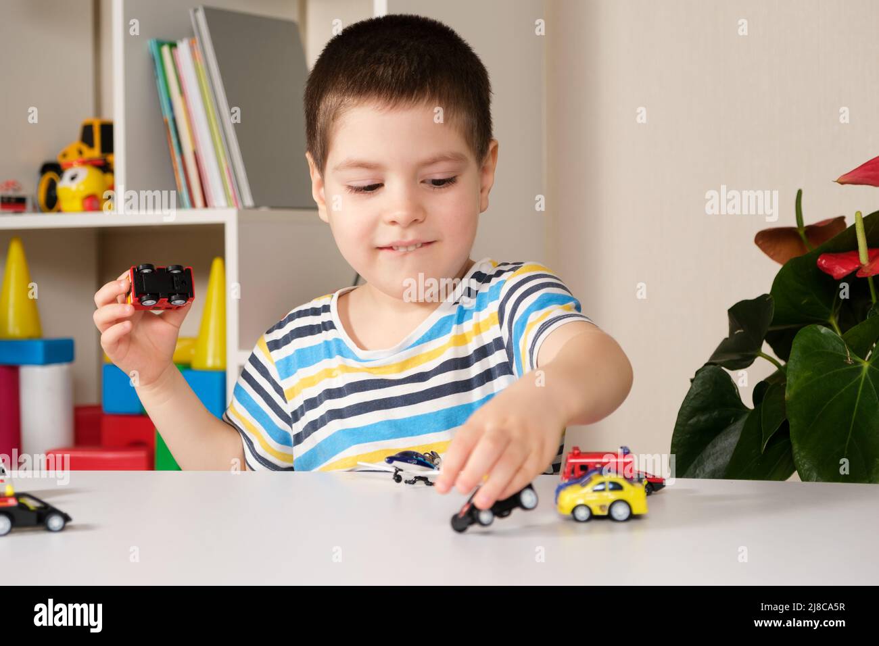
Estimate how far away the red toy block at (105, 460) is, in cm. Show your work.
Edge pixels: (45, 458), (151, 458)
Real size: about 18.8 cm
Size in pixels = 151 - 45 = 106 px
Focal length: about 890 px
Distance from the camera = focal length * real size / size in pixels = 890 * 18.8 / 106 = 157.8 cm
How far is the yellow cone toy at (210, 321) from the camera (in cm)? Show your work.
Edge pixels: (214, 258), (214, 370)
Real size: about 19.8 cm
Size in pixels = 370 - 258 = 112 px
Distance from the camera = focal length * real size / size in pixels = 890 * 19.8 / 112 = 157.3 cm
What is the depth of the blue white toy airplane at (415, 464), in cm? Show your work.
Edge pixels: (385, 462), (440, 465)
Real size: about 4.0 cm
Size in pixels = sqrt((440 - 385)^2 + (465 - 462)^2) = 55 px
Distance from the camera = focal length * real size / size in pixels = 890 * 4.0 / 55 = 64.7 cm
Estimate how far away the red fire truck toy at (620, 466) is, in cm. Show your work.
Edge pixels: (564, 464), (665, 479)
Real size: about 6.2 cm
Size in pixels = sqrt((665 - 564)^2 + (479 - 464)^2) = 102 px
Distance from the camera = focal length * real size / size in pixels = 890 * 6.2 / 102 = 54.1 cm
